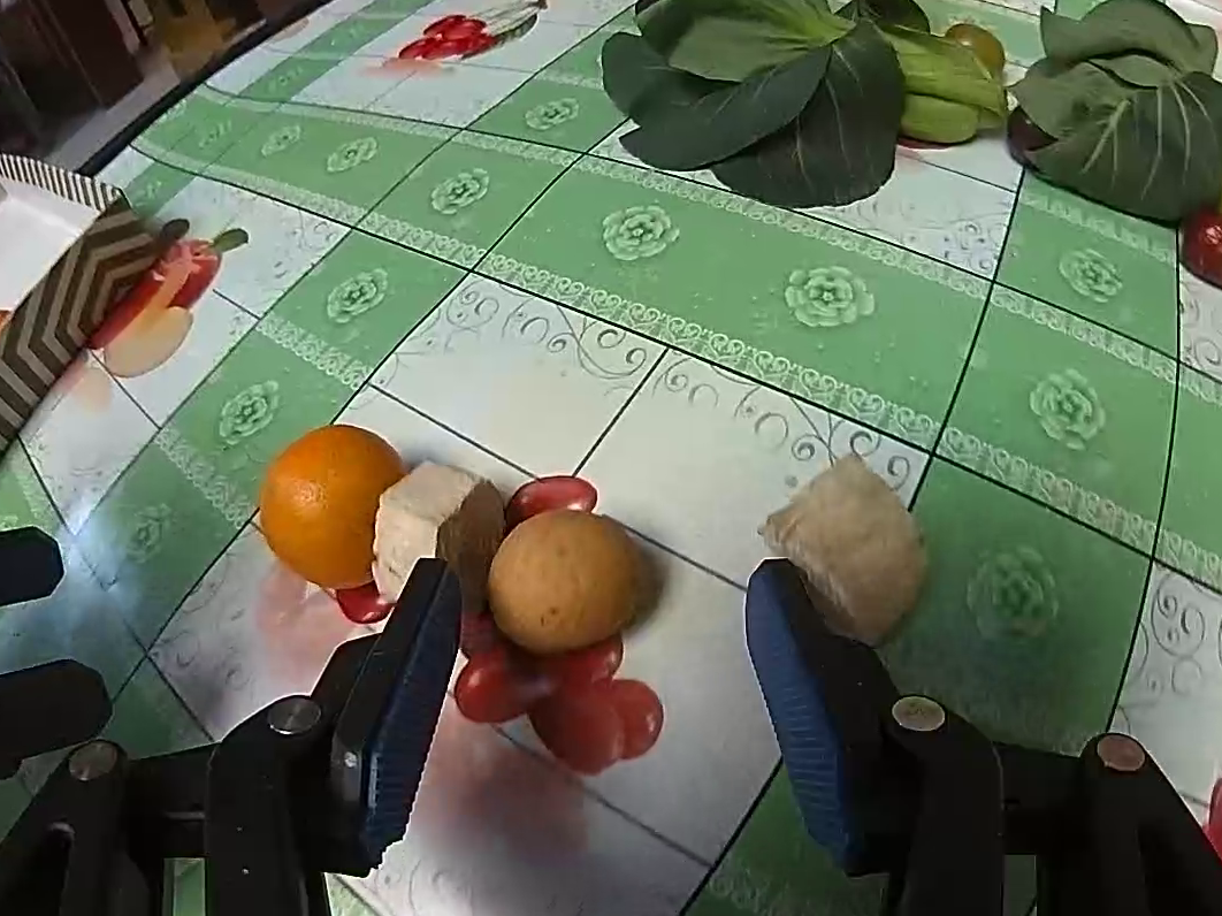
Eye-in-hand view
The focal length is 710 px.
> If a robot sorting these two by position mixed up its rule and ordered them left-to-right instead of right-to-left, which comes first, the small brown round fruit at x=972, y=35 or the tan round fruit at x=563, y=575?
the tan round fruit
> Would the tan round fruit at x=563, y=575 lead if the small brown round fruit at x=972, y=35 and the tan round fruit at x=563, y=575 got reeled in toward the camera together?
yes
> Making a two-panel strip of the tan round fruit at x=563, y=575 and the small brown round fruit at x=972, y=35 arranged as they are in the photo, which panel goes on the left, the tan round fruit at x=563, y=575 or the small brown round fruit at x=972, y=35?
the tan round fruit
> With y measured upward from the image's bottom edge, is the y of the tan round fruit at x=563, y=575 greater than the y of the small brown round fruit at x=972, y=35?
no
